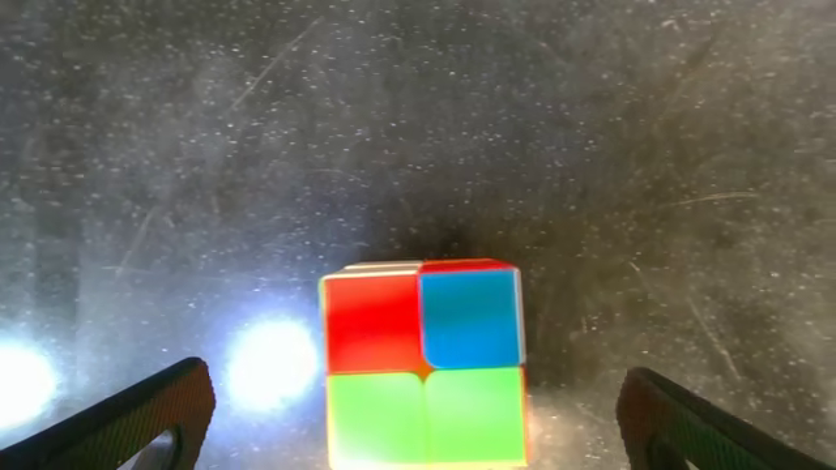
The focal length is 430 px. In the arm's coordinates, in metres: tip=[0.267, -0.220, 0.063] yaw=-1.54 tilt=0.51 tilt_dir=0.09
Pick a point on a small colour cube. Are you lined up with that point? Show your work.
Small colour cube: pixel (425, 362)
Spot straight below the gripper: (418, 363)
Gap right in the image ~ 0.002 m
Gap up in the image ~ 0.000 m
Image right, in the arm's axes = (cos(yaw), sin(yaw)) = (cos(-1.54), sin(-1.54)) = (0.031, -1.000)
Image up, in the arm's axes = (-sin(yaw), cos(yaw)) = (1.000, 0.031)
Move = gap right * image right + gap up * image up = 0.002 * (0.031, -1.000) + 0.000 * (1.000, 0.031) = (0.000, -0.002) m
Goal = tip + move = (0.267, -0.220) + (0.000, -0.002) = (0.267, -0.222) m
Length of the move = sqrt(0.000**2 + (-0.002)**2) = 0.002 m
Lined up (within 0.02 m)? 0.002 < 0.02, so yes
